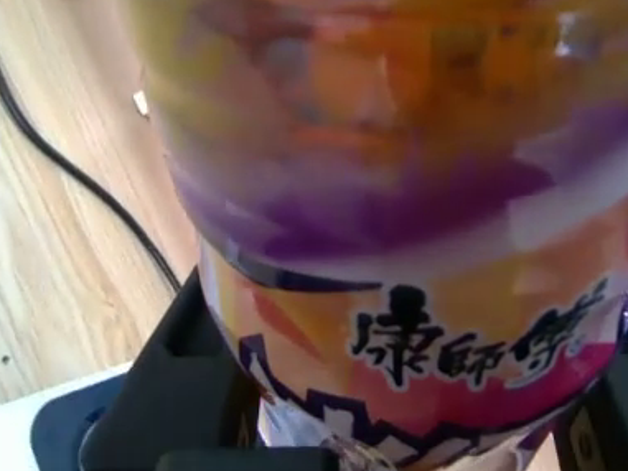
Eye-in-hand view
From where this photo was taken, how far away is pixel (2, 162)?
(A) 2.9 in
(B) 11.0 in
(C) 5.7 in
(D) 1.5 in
B
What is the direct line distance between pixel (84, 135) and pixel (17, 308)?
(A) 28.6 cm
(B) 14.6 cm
B
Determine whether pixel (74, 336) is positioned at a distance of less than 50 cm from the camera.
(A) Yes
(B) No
A
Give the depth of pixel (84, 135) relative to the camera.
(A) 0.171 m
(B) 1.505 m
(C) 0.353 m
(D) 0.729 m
C
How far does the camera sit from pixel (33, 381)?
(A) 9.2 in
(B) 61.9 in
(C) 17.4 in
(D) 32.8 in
A
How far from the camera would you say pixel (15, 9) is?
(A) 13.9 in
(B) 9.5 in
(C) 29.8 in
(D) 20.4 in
A
